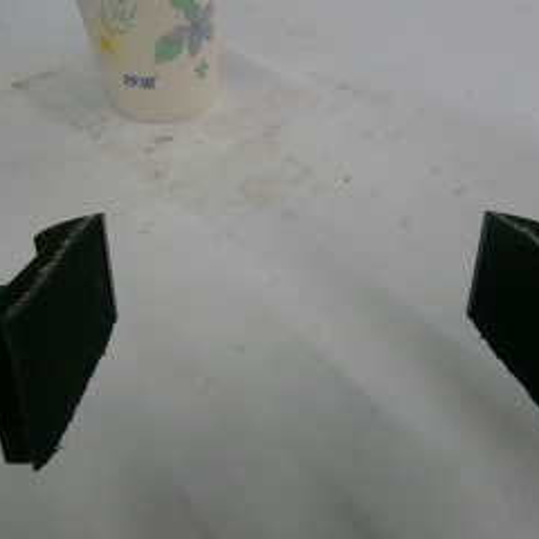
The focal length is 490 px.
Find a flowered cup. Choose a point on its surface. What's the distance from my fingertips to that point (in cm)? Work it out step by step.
Where the fingertips would meet: at (291, 306), depth ≈ 11.2 cm
Flowered cup: at (153, 37), depth ≈ 20.0 cm
Ahead = object depth − fingertip depth = 20.0 − 11.2 = 8.8 cm
Right of the fingertips ≈ -4.9 cm
Down from the fingertips ≈ -10.5 cm
Total distance = √(ahead² + right² + down²) = √(8.8² + (-4.9)² + (-10.5)²) = 14.5 cm
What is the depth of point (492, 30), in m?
0.309
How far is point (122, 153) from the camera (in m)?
0.213
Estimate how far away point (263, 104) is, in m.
0.243
